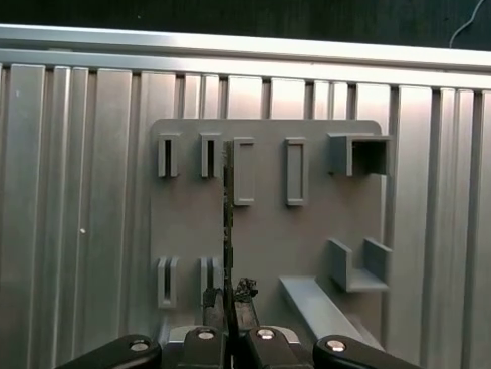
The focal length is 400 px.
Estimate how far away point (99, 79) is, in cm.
36.0
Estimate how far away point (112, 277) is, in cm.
35.8
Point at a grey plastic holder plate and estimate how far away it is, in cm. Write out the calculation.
Position in the image: (294, 207)
Endpoints: (151, 229), (380, 229)
Size in pixels = 380 - 151 = 229 px
Actual size: about 20.6 cm
Depth = focal length * actual size / size in pixels = 400 * 20.6 / 229 = 36.0 cm
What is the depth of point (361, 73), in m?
0.364
